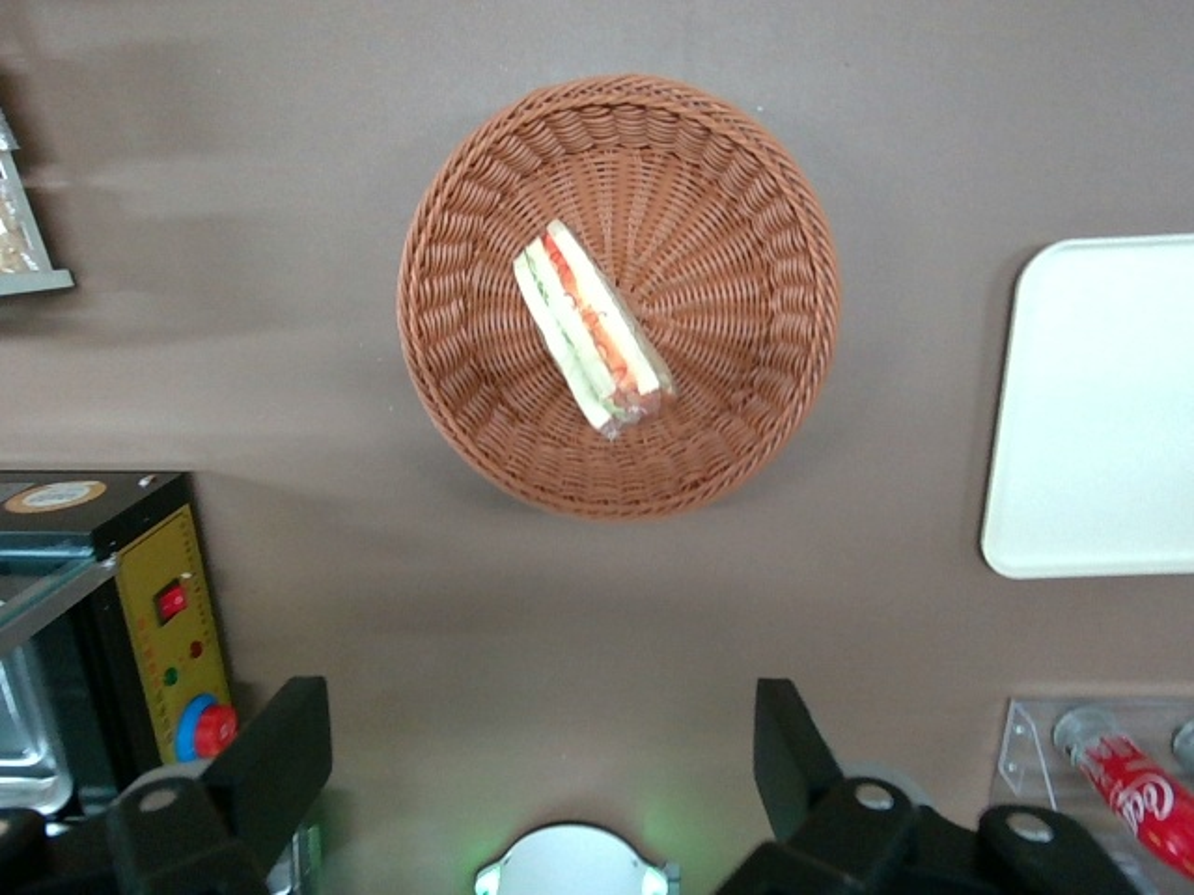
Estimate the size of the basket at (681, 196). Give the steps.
Real size: about 28.9 cm
Opposite edges: (617, 77), (617, 519)
Apparent size = 519 - 77 = 442 px
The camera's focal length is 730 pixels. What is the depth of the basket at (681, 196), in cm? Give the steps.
Depth = focal length * real size / apparent size = 730 * 28.9 / 442 = 47.7 cm
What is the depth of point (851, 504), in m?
0.582
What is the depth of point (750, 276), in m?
0.509
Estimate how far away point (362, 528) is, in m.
0.599
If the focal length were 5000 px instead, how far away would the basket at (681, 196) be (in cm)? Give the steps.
Depth = focal length * real size / apparent size = 5000 * 28.9 / 442 = 326.9 cm
